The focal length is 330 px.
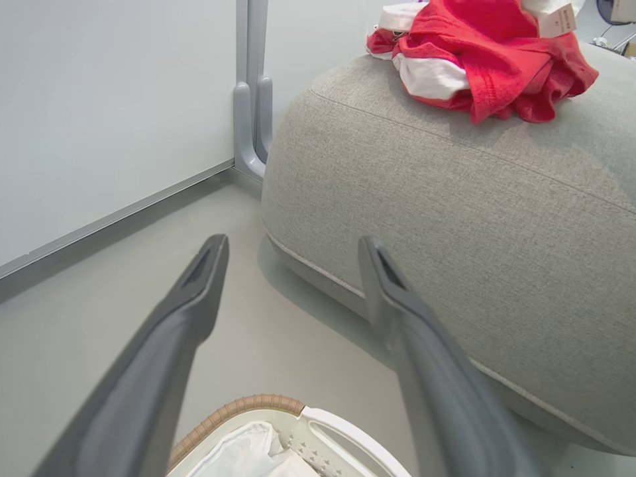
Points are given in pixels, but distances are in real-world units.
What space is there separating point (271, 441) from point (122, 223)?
0.512m

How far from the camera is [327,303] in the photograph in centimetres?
55.4

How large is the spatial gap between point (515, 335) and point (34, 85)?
603 millimetres

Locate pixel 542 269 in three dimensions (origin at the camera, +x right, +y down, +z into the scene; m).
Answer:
(0.199, 0.027, 0.301)

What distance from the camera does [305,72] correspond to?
2.518 feet

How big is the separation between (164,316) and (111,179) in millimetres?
518

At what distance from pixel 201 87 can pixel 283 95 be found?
0.819 ft

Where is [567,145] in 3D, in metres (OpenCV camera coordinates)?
(0.225, -0.084, 0.303)

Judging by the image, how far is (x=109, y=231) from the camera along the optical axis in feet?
1.900

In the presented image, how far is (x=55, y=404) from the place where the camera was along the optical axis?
1.186 ft

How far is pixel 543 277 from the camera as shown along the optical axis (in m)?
0.303

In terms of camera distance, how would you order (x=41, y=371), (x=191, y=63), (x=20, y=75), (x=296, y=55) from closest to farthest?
(x=20, y=75) < (x=41, y=371) < (x=191, y=63) < (x=296, y=55)

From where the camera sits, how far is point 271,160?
425 mm

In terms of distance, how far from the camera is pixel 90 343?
0.423 metres

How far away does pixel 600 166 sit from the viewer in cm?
29.1

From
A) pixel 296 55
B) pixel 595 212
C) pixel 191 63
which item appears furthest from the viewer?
pixel 296 55

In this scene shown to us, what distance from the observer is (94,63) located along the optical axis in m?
0.378

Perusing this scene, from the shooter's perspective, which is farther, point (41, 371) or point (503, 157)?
point (41, 371)

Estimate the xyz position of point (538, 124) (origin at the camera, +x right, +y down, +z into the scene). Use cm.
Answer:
(20.9, -10.9, 31.6)

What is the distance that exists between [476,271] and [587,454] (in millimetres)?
353

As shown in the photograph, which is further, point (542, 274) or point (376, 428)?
point (376, 428)

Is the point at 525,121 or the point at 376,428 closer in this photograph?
the point at 525,121

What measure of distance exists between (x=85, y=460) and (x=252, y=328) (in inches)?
18.23
